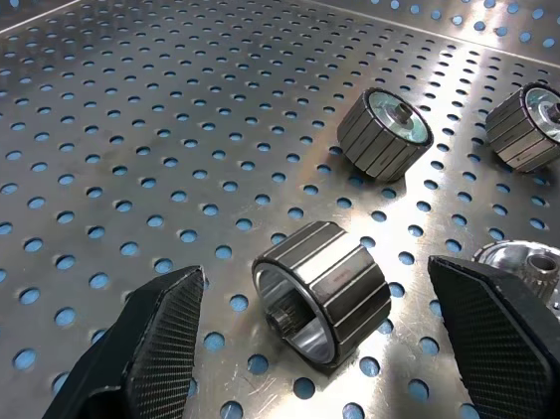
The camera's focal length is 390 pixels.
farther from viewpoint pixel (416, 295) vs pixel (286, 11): Pixel (286, 11)
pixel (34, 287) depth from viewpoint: 12.3 centimetres
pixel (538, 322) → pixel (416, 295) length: 6.9 centimetres
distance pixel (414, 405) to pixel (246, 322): 5.5 centimetres
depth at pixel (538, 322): 6.7 centimetres
